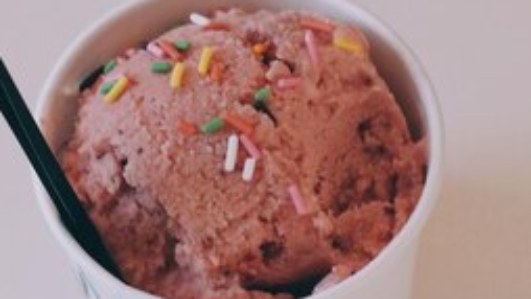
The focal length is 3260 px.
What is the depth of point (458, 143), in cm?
81.1
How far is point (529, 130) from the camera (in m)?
0.811
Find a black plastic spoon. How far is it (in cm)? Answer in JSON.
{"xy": [30, 139], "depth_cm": 72.9}
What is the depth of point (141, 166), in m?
0.731
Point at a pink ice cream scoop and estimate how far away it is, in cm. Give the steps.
Location: (245, 159)
Endpoints: (65, 168), (421, 147)
Size in pixels = sqrt((421 - 65)^2 + (168 - 147)^2) = 357 px
Real size ≈ 8.0 cm
Depth = focal length * real size / size in pixels = 3260 * 8.0 / 357 = 73.1 cm
